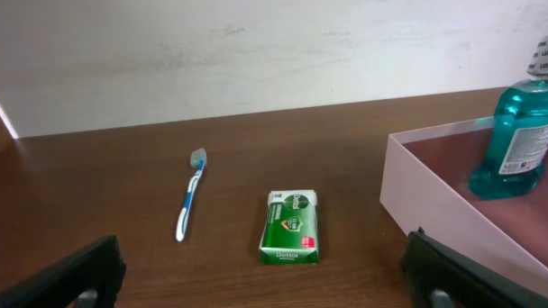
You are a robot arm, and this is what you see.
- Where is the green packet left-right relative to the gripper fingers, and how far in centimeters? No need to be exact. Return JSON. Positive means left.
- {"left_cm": -2}
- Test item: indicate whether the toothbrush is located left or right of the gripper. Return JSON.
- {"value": "left"}
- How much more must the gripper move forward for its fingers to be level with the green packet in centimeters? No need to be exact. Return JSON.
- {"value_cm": 14}
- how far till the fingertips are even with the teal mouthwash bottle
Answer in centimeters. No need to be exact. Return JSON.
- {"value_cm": 19}
